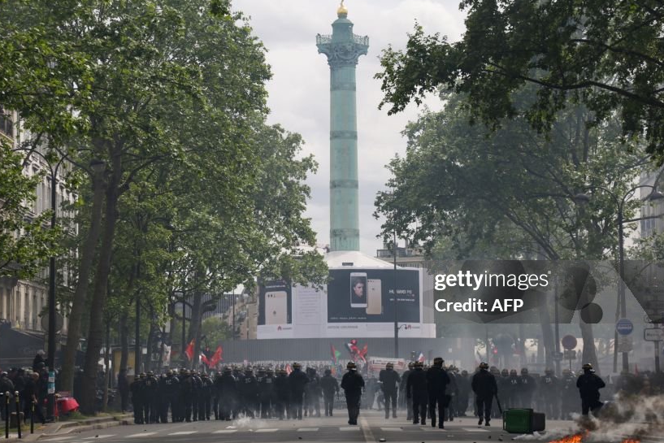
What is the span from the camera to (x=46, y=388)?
43375 millimetres

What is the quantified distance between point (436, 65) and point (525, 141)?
28.0m

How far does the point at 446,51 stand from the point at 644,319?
773 inches

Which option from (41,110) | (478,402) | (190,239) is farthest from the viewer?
(190,239)

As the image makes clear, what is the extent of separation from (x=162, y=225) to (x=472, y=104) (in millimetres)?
28925

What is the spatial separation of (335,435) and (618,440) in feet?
19.5

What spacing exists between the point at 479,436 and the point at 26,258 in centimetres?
1074

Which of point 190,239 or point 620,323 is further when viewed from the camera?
point 190,239

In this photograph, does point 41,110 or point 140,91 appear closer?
point 41,110

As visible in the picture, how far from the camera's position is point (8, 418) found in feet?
103

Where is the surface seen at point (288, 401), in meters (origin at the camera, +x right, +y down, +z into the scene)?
(-1.31, 5.39, 45.34)

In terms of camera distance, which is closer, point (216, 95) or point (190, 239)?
point (216, 95)

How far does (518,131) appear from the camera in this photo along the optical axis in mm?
59785

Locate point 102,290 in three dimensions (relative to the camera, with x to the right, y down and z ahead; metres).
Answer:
(-7.66, 2.31, 50.68)

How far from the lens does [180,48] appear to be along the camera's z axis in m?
52.1

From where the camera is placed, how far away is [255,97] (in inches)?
2101

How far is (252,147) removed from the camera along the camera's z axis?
177ft

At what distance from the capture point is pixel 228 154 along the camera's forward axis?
4996 cm

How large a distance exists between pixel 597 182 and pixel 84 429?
26531 millimetres

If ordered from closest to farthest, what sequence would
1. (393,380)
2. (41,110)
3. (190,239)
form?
(41,110)
(393,380)
(190,239)

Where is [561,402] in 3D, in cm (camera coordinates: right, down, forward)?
(790, 624, 5224)

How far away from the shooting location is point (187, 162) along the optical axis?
45.9 m

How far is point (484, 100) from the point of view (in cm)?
3266
